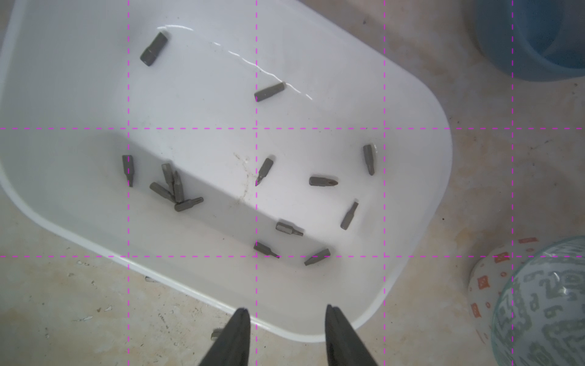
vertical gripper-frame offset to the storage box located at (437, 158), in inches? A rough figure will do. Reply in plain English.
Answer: Offset is 2 inches up.
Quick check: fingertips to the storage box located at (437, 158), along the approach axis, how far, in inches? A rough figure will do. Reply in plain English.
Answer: 2 inches along the approach axis.
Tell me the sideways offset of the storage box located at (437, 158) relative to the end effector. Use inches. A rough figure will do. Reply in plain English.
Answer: 3 inches right.
